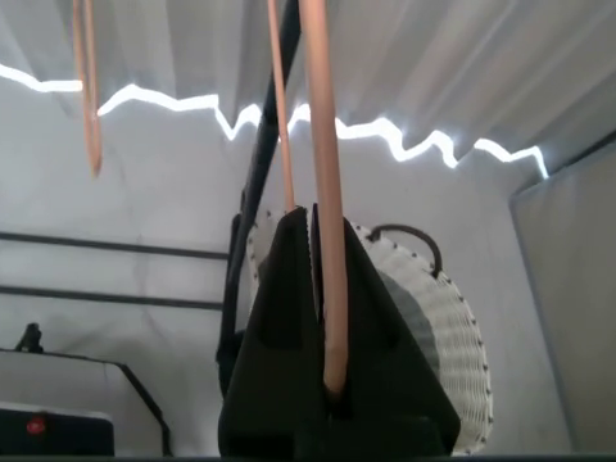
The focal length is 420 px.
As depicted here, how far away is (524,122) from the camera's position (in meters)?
1.361

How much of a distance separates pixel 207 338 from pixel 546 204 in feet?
3.739

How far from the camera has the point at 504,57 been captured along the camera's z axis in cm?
111.5

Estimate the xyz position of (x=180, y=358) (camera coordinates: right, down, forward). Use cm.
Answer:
(-32.5, 32.4, 102.9)

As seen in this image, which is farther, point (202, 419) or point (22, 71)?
point (22, 71)

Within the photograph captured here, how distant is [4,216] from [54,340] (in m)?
0.375

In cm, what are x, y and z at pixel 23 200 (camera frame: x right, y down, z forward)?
(-78.3, -8.3, 107.6)

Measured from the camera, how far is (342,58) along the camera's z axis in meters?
1.154

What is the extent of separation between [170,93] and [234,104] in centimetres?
21.4

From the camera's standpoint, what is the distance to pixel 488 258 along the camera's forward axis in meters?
1.373

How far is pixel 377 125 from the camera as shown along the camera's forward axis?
1400 mm

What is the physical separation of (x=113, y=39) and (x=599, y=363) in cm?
160.0

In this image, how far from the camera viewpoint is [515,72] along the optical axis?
115.2 centimetres

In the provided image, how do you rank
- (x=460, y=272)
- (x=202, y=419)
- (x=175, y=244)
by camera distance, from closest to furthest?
1. (x=202, y=419)
2. (x=175, y=244)
3. (x=460, y=272)

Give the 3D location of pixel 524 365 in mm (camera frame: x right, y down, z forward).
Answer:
(635, 396, 1265)

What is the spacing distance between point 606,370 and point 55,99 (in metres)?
1.751

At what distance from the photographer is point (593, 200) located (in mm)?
1261

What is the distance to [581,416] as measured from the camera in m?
1.202

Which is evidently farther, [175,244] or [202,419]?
[175,244]

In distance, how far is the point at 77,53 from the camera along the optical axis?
41.62 inches

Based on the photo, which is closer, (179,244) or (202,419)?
(202,419)

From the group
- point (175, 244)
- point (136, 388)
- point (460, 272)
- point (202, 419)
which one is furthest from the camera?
point (460, 272)

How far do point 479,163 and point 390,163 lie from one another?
33.7cm
